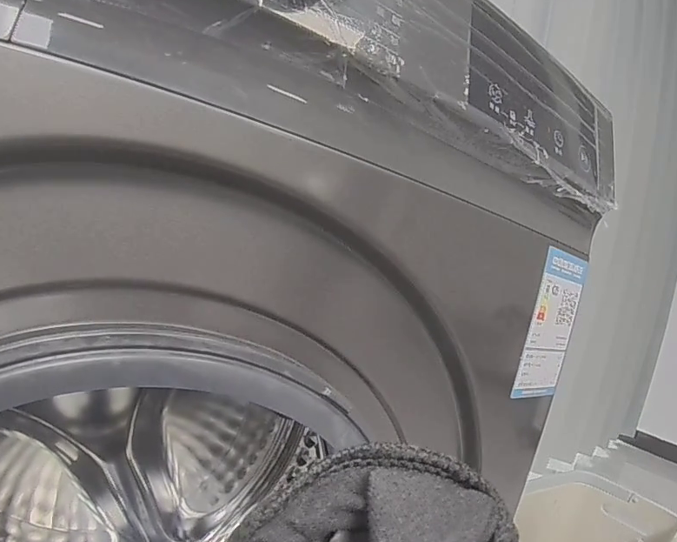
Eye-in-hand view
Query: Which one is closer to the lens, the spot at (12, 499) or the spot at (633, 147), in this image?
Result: The spot at (12, 499)
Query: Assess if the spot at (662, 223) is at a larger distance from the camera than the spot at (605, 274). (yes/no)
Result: Yes
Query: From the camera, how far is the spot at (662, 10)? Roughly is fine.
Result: Roughly 1.5 m
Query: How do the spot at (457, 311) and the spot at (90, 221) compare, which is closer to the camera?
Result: The spot at (90, 221)
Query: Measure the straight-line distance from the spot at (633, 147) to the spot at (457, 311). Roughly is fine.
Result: Roughly 1.6 m
